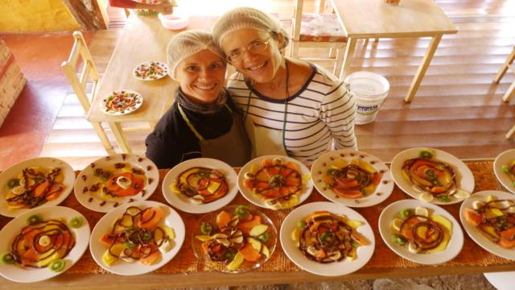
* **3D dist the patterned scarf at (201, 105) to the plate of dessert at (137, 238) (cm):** 45
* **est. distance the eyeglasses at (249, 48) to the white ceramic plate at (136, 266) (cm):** 69
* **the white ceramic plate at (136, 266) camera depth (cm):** 117
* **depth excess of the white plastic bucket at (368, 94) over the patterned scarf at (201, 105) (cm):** 104
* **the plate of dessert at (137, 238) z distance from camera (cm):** 122
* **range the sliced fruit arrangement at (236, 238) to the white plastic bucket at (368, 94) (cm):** 151
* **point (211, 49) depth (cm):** 135
